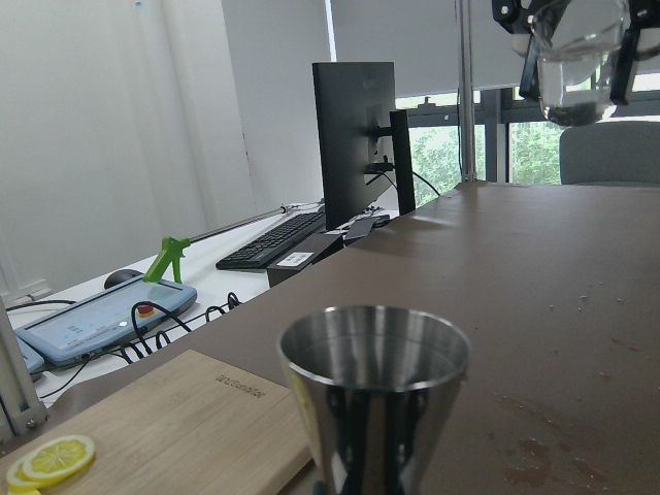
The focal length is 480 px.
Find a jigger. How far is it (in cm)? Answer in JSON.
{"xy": [374, 371], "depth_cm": 18.1}
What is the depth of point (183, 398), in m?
0.49
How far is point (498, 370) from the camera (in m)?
0.51
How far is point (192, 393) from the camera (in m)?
0.50
